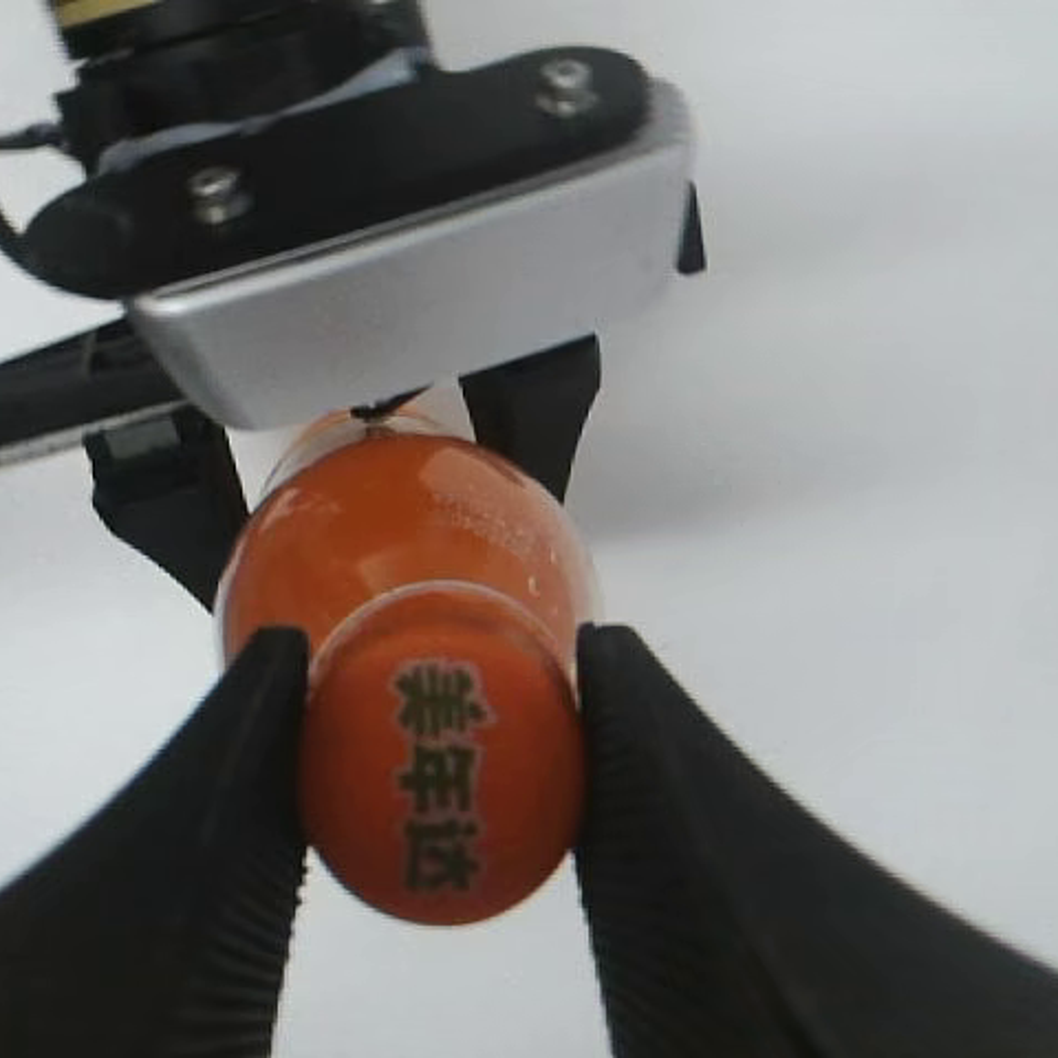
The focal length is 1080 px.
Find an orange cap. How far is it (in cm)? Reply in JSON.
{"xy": [444, 739], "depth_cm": 9.9}
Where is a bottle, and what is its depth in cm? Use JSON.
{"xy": [391, 541], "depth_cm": 14.7}
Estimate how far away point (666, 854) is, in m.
0.08
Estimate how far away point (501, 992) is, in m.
0.35
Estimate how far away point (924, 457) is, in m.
0.36
